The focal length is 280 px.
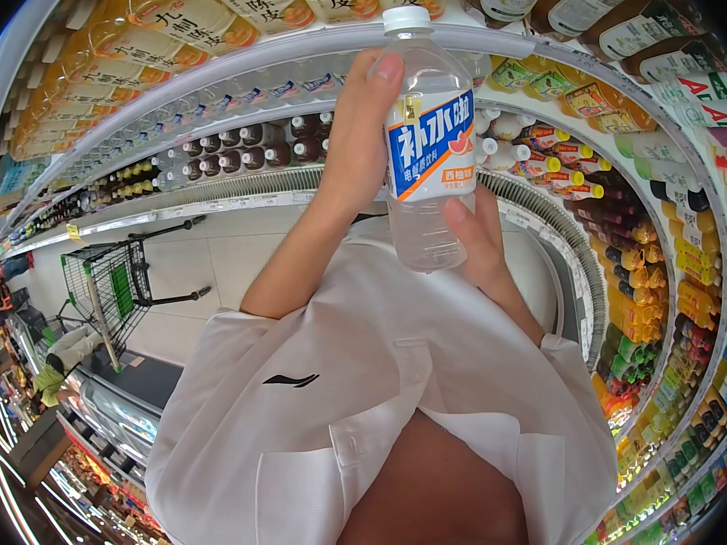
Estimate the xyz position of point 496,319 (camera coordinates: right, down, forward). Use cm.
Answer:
(13.2, 4.6, 25.2)

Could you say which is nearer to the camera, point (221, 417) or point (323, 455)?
point (323, 455)

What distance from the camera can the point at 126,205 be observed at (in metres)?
0.959

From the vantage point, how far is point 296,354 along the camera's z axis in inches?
8.64

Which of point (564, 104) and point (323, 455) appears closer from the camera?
point (323, 455)

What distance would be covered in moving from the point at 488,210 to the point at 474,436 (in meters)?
0.171

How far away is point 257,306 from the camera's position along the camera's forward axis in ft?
0.984

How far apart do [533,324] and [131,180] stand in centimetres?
136.6

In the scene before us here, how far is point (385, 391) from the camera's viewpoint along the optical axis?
19.4 centimetres

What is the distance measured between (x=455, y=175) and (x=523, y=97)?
18.86 inches

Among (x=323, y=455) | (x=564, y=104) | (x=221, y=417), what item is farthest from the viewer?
(x=564, y=104)

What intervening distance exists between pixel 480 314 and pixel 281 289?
201mm

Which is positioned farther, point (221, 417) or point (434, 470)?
point (221, 417)

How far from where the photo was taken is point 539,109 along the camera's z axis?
0.430 meters

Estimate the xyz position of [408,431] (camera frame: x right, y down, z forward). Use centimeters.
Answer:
(3.1, 10.8, 16.8)

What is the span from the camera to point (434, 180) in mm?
168

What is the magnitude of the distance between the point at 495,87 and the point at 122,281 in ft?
5.305

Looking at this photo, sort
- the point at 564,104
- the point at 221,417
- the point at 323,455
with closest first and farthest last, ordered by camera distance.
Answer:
the point at 323,455 < the point at 221,417 < the point at 564,104

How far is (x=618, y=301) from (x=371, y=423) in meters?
1.271

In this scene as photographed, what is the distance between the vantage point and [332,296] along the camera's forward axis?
0.946 feet

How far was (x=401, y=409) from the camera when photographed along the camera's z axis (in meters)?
0.159

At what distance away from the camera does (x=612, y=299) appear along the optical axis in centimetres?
88.1

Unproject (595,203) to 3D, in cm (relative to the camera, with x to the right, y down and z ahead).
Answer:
(70.6, -20.8, 60.8)
